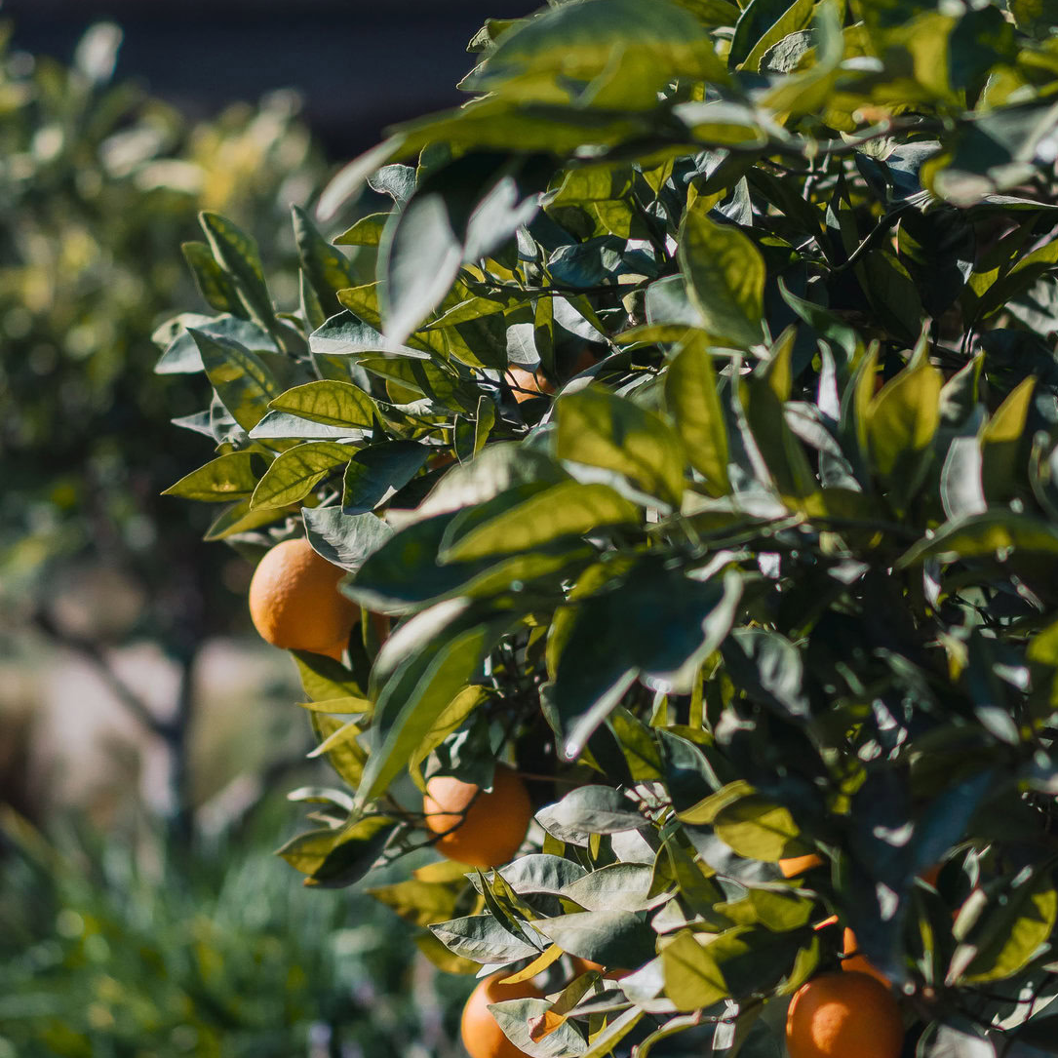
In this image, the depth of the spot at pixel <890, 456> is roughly 93 cm.
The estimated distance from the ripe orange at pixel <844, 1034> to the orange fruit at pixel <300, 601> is 41 cm.
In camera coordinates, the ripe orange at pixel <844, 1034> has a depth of 104 cm.
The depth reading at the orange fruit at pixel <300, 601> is 117 cm.
